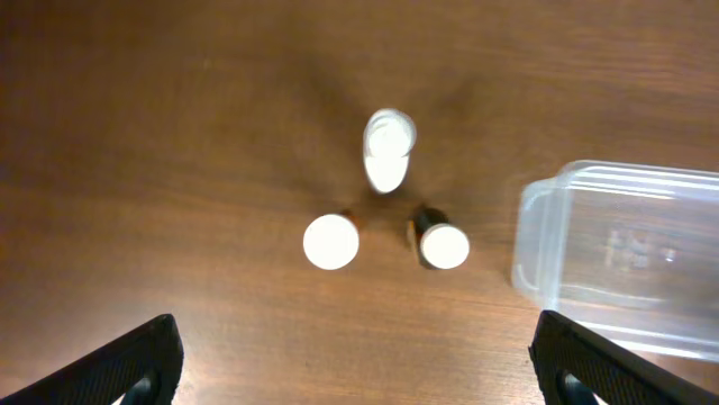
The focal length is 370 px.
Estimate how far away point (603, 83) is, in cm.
36.0
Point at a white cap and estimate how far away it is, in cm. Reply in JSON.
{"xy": [330, 234], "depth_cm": 23.4}
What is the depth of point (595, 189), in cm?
35.9
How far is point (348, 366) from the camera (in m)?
0.370
